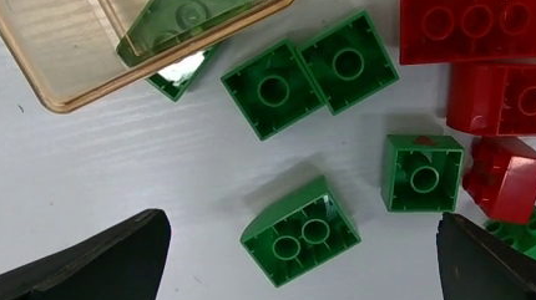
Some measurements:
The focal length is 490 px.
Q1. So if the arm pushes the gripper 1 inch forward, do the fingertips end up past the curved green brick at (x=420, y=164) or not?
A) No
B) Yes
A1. A)

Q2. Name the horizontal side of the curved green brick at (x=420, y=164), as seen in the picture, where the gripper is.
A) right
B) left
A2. B)

